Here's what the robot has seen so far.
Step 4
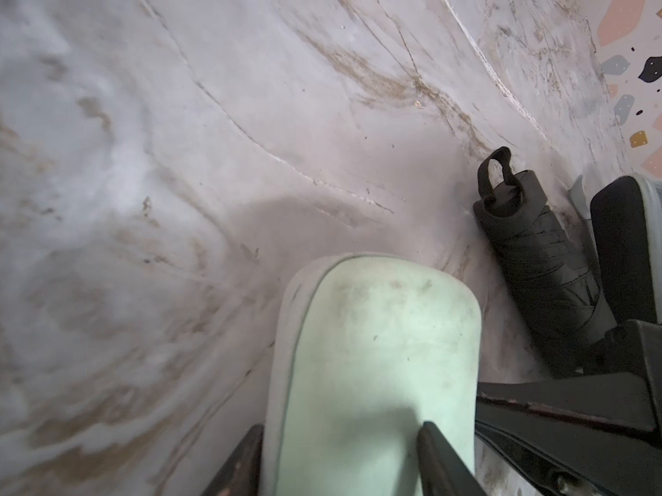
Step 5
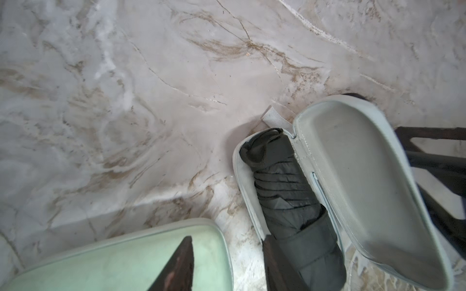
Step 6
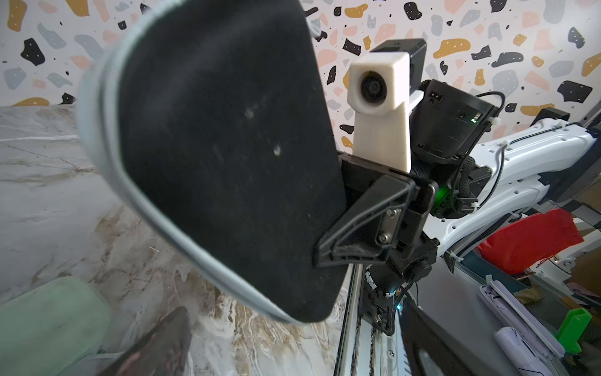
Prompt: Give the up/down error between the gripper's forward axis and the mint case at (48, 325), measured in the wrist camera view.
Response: down: 9.0 cm

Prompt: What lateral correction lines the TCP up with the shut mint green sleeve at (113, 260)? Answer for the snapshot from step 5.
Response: left: 9.3 cm

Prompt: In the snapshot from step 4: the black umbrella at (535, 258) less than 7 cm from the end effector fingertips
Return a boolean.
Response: false

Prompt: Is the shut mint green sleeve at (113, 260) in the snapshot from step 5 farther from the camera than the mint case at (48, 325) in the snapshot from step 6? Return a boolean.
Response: false

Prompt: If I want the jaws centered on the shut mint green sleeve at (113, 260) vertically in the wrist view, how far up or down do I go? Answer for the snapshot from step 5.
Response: down: 4.3 cm

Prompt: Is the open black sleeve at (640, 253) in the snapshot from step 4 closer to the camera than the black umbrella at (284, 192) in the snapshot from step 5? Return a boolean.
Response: false

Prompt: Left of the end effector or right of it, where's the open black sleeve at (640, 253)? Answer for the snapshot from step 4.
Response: right

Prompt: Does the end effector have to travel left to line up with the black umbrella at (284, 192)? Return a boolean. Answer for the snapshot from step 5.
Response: false

